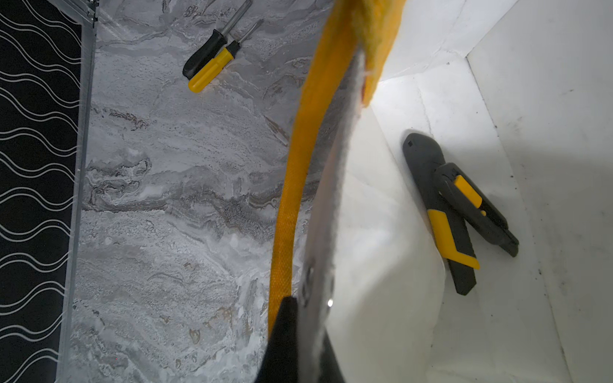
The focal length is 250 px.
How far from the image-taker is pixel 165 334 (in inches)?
12.16

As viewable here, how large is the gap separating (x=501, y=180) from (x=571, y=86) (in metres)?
0.10

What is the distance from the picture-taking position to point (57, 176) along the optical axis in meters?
0.37

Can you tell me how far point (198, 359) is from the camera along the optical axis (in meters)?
0.30

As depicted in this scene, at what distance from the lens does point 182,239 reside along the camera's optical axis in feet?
1.06

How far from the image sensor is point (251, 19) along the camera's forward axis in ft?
1.15

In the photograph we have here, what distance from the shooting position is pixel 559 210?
0.716 feet

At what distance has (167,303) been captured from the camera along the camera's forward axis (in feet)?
1.03

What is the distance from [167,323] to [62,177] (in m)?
0.28

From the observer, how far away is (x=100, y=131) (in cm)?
37.0

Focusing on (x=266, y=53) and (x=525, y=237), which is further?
(x=266, y=53)

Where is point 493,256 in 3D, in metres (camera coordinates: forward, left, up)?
(0.254, -0.184, -0.059)

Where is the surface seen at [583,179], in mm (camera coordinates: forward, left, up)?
(193, -211, 9)

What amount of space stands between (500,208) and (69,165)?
1.942 ft

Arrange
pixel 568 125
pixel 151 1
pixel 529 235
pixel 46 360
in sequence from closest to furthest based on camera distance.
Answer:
pixel 568 125
pixel 529 235
pixel 46 360
pixel 151 1

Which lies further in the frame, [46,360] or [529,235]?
[46,360]

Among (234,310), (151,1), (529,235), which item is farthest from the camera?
(151,1)

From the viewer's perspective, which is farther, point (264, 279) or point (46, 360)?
point (46, 360)

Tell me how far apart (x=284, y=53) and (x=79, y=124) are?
0.36 metres

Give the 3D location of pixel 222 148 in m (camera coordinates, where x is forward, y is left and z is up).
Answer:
(0.330, 0.114, 0.056)

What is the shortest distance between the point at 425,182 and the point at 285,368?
23.1 centimetres

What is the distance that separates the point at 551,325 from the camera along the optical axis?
0.790 ft

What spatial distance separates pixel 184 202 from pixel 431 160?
0.30 meters
